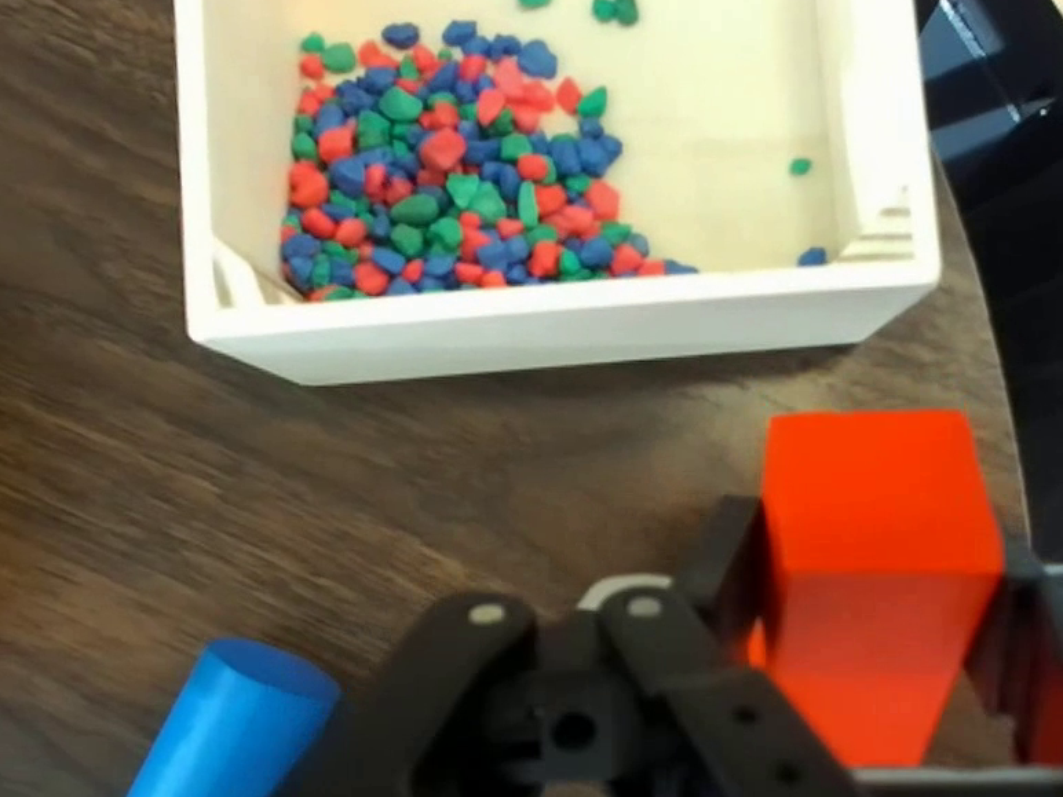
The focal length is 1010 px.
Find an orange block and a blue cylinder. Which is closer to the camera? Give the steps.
Orange block: at (884, 538), depth: about 14.7 cm
Blue cylinder: at (254, 704), depth: about 20.2 cm
Depths: 14.7 < 20.2
Answer: orange block
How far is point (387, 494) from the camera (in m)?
0.236
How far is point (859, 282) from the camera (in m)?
0.178
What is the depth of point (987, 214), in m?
1.318
